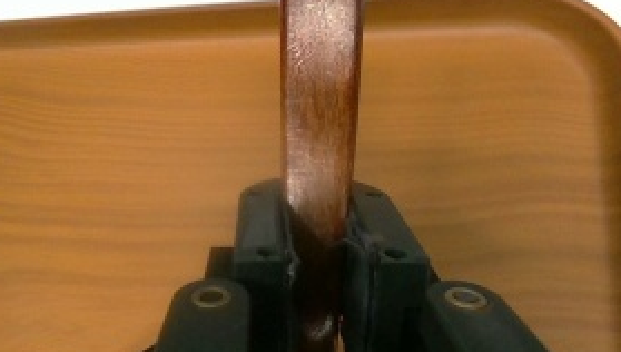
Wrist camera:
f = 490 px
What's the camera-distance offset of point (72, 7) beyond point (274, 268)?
15.0 cm, approximately.
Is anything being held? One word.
Yes
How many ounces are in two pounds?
32 ounces
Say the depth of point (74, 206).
I'd say 16.6 cm.
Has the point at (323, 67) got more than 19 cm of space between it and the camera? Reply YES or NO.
NO
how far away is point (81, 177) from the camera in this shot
I'd say 17.1 cm.
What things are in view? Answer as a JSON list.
["black gripper", "brown wooden strip", "wood-grain tray"]
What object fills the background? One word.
Tray
